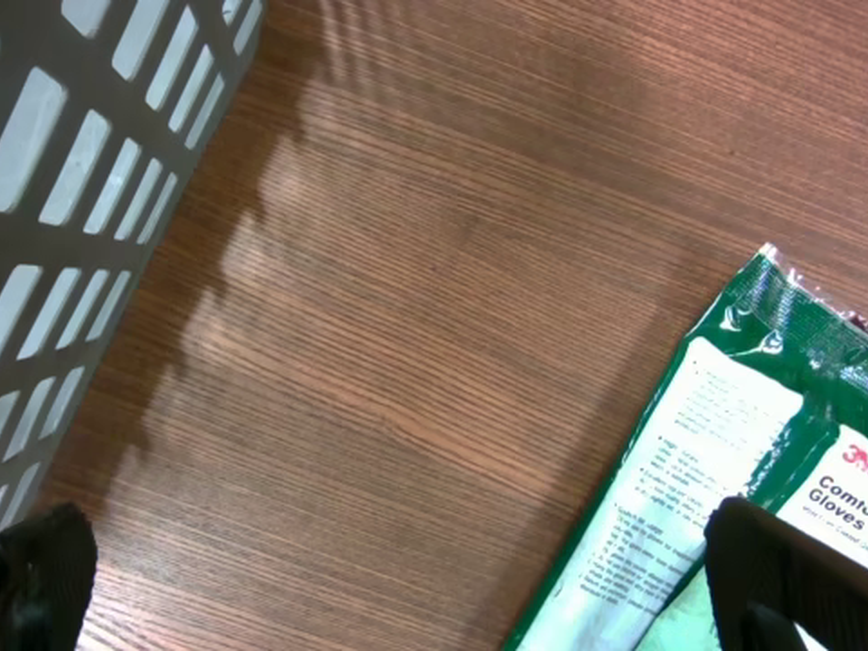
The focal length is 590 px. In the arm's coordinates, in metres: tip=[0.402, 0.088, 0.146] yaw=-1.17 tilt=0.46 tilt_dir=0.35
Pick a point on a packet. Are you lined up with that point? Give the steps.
Packet: at (800, 418)
Spot straight below the gripper: (389, 407)
Error right in the picture: about 0.172 m
Error up in the picture: about -0.002 m
Picture right, in the arm's axes = (cos(yaw), sin(yaw)) = (cos(-1.17), sin(-1.17)) = (0.390, -0.921)
Picture up, in the arm's axes = (-sin(yaw), cos(yaw)) = (0.921, 0.390)
Move = error right * picture right + error up * picture up = 0.172 * (0.390, -0.921) + (-0.002) * (0.921, 0.390) = (0.065, -0.159) m
New position = tip + move = (0.402, 0.088) + (0.065, -0.159) = (0.467, -0.071) m
Distance to move = sqrt(0.065^2 + (-0.159)^2) = 0.172 m
Lined up (within 0.02 m)? 0.172 >= 0.02, so no
